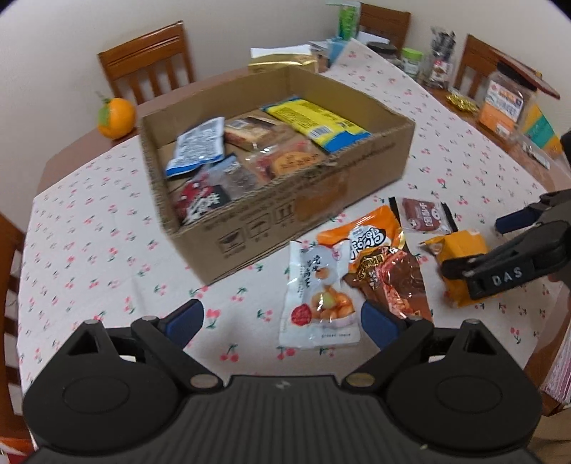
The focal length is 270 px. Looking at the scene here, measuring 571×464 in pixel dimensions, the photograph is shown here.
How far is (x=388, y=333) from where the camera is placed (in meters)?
0.10

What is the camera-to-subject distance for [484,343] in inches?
2.71

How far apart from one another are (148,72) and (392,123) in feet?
3.65

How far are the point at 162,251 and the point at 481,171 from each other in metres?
0.43

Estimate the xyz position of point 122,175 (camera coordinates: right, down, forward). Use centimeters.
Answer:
(-23.6, -9.5, 33.4)

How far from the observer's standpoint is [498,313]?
183mm

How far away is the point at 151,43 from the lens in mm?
775

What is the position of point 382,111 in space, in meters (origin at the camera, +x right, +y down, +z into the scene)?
(0.112, -0.142, 0.257)

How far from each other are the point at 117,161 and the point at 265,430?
44.5cm

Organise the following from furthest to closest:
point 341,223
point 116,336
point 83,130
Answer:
point 83,130, point 341,223, point 116,336

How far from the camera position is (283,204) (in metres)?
0.20

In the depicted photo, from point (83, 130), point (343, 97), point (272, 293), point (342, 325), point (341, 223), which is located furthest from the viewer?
point (83, 130)

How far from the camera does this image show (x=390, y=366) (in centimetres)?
6.4

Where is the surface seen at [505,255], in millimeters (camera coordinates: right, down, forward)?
(139, 10, 121)

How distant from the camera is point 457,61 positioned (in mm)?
808

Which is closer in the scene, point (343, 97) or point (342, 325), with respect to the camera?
point (342, 325)

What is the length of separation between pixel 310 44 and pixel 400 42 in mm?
482

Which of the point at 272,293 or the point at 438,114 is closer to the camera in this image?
the point at 272,293

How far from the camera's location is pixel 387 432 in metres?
0.04

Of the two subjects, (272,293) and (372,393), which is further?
(272,293)

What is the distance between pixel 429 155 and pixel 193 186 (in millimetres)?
307

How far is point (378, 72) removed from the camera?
45.7cm

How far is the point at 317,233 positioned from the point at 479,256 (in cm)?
14.8
